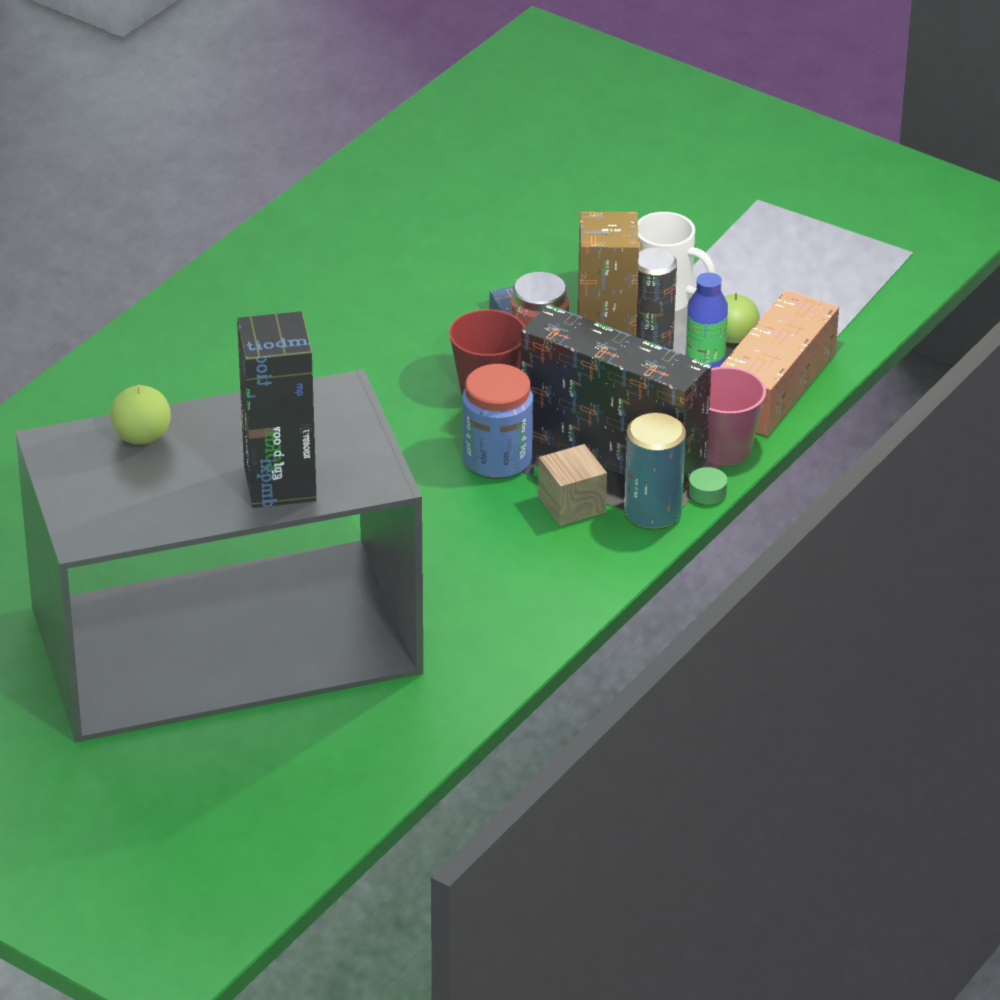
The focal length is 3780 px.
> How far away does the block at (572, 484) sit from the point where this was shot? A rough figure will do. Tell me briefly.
That's 4.3 m.
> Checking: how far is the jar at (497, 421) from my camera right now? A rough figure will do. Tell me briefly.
4.3 m from the camera.
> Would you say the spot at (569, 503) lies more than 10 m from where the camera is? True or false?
false
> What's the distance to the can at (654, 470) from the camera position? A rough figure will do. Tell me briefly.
Roughly 4.3 m.
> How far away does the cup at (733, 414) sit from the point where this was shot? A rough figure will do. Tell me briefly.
Roughly 4.3 m.
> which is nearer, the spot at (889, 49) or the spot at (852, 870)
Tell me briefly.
The spot at (852, 870) sits closer.
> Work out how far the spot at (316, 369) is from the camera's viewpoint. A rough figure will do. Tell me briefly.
About 4.6 m.
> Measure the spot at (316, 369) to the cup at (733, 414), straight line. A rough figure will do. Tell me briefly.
Best guess: 0.5 m.
